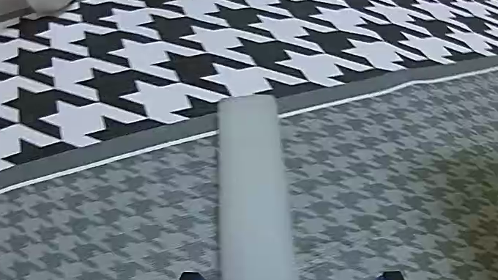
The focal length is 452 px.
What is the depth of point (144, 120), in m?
0.173
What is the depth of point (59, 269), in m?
0.128
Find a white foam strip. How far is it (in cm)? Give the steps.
Location: (258, 244)
Endpoints: (218, 246), (293, 241)
Apparent size = sqrt((293 - 218)^2 + (246 - 241)^2) = 75 px
Real size: about 2.3 cm
Distance = focal length * real size / apparent size = 452 * 2.3 / 75 = 13.9 cm
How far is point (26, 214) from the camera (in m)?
0.138
